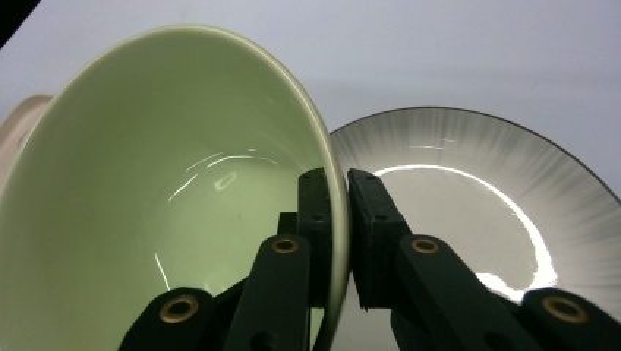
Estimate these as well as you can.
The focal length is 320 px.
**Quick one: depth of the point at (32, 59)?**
442 mm.

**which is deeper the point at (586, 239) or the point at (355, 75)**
The point at (355, 75).

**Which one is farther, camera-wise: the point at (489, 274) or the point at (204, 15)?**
The point at (204, 15).

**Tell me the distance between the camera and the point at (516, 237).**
160 mm.

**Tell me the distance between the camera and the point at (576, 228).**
145 mm.

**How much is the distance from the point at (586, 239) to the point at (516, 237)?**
27 mm.

